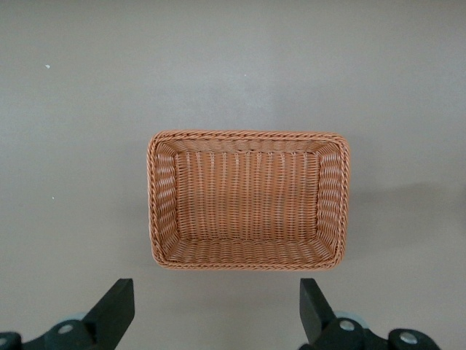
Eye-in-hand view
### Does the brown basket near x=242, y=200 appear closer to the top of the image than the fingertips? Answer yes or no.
yes

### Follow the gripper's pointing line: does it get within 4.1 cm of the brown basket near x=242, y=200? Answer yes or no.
yes

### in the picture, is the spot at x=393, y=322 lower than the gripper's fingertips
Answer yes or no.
yes

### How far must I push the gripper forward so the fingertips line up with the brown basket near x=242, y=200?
~0.380 m

